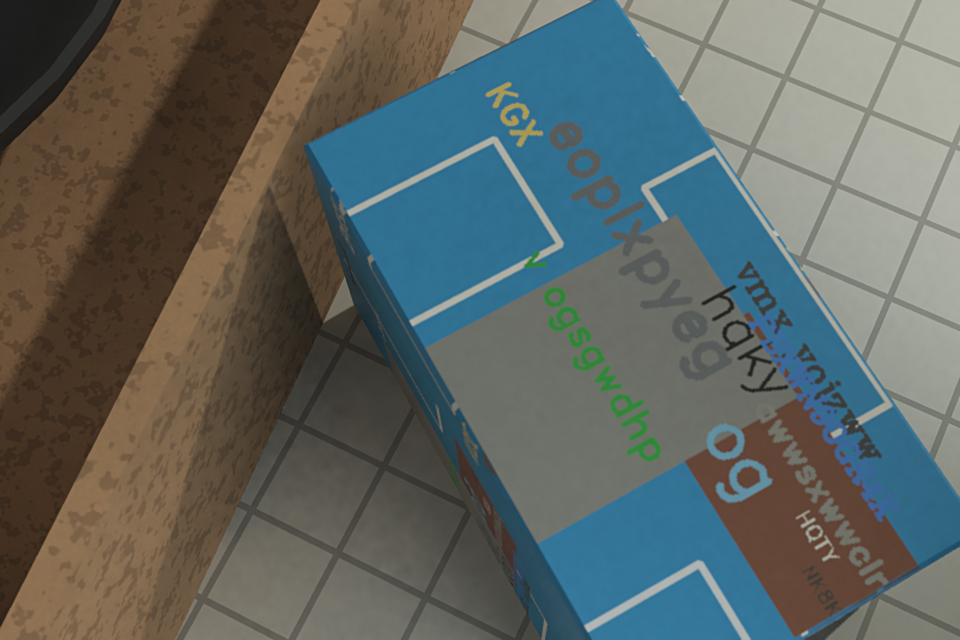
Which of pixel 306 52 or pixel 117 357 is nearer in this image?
pixel 306 52

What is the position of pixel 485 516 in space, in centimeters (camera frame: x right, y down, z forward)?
(0.1, 3.8, 26.8)

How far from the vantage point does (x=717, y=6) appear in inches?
13.43

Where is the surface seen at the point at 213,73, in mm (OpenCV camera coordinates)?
(-65, -60, 335)

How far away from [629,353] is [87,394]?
0.140 meters

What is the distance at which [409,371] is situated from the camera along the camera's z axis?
0.873 feet

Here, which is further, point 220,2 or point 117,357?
point 220,2

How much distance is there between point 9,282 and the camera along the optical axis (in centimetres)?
31.7

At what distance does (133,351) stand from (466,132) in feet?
0.365

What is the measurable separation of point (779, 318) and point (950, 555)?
0.322 feet

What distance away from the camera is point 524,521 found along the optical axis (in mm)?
216

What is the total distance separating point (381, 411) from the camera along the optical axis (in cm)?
30.8

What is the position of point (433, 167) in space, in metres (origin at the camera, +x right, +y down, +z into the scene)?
(-0.008, -0.026, 0.238)

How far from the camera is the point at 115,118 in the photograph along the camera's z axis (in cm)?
33.1

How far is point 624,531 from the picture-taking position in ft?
0.707

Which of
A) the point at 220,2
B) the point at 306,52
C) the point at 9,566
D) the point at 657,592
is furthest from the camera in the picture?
the point at 220,2

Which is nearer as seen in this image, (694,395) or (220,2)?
(694,395)

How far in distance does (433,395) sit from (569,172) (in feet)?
0.152

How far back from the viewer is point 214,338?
0.811ft

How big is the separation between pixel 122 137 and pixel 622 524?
0.572 ft

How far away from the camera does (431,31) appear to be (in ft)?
1.034

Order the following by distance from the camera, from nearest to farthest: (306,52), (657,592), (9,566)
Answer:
(657,592) → (306,52) → (9,566)

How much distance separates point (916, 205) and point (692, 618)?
15.0 cm
